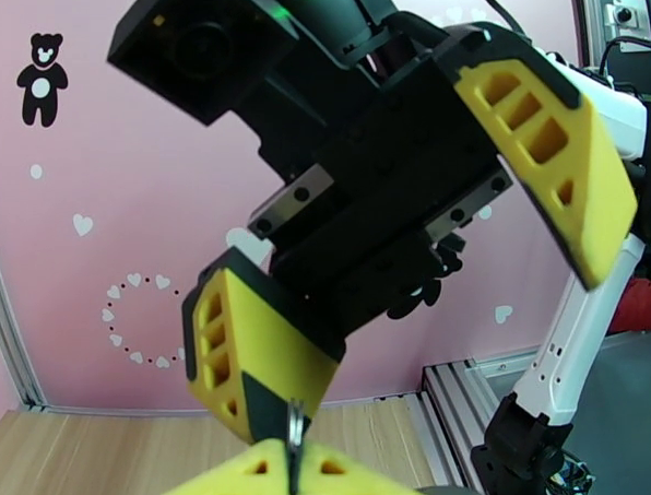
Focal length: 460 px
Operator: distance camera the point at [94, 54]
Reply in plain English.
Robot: From the lens, the point at [94, 54] is about 55.9 cm away.
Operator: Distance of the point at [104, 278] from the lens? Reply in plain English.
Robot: The point at [104, 278] sits 66.1 cm from the camera.
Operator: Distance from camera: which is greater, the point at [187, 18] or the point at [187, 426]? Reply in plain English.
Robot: Measured from the camera, the farther of the point at [187, 18] and the point at [187, 426] is the point at [187, 426].
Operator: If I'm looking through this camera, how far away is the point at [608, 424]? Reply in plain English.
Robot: From the viewpoint of this photo, the point at [608, 424] is 52.7 cm away.
